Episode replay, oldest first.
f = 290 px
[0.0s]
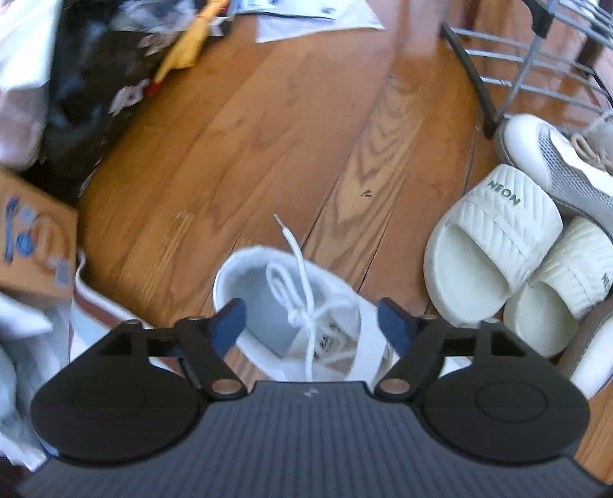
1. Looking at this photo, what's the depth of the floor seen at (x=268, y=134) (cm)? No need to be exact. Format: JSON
{"estimate_cm": 35}
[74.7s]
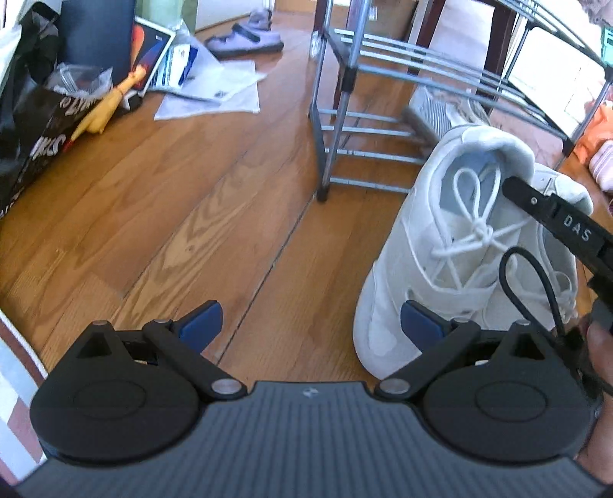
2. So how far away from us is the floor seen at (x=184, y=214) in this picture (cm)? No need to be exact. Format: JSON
{"estimate_cm": 36}
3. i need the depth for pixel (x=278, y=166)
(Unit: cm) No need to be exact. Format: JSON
{"estimate_cm": 44}
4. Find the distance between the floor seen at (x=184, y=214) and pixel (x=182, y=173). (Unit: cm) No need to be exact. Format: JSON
{"estimate_cm": 9}
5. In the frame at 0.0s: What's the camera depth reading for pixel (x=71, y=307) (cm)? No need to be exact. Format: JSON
{"estimate_cm": 25}
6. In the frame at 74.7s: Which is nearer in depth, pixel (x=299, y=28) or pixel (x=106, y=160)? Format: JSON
{"estimate": "pixel (x=106, y=160)"}
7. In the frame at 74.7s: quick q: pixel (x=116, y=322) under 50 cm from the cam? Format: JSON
{"estimate": true}
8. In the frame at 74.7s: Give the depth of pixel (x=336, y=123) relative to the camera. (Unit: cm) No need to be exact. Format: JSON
{"estimate_cm": 31}
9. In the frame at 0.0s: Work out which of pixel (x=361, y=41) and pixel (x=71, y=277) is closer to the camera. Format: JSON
{"estimate": "pixel (x=71, y=277)"}
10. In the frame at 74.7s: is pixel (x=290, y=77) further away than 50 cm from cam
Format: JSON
{"estimate": true}
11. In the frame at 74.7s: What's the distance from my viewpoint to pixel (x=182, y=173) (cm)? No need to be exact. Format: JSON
{"estimate_cm": 41}
